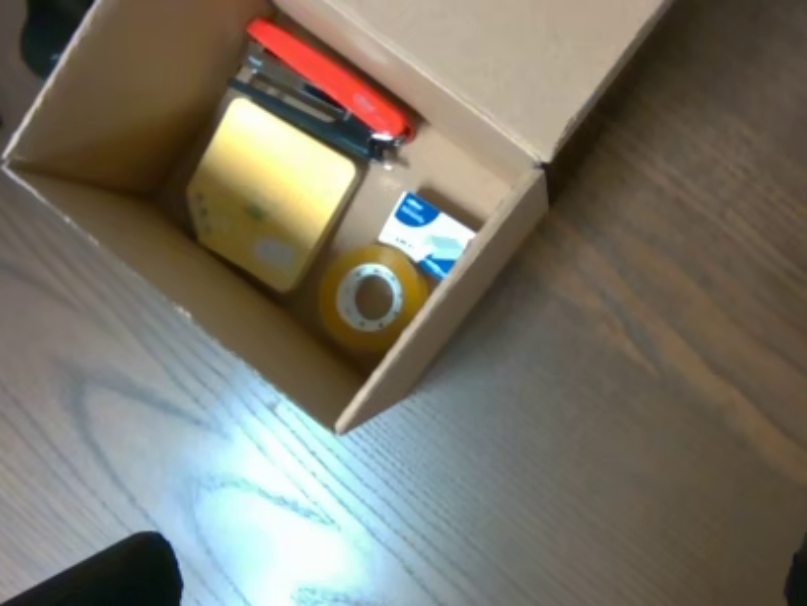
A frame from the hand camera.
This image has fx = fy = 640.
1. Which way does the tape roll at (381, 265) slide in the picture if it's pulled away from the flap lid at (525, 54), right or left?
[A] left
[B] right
[A]
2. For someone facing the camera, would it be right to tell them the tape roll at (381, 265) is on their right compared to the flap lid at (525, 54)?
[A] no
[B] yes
[B]
